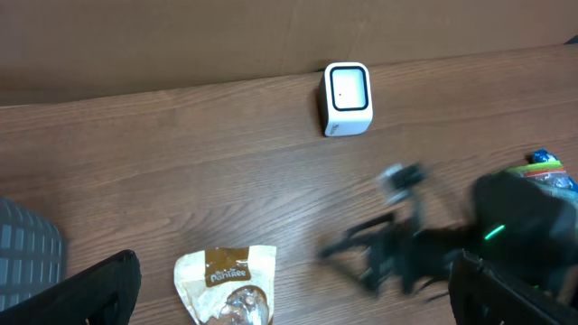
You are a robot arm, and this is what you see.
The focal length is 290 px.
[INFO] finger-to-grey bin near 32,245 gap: 419 millimetres
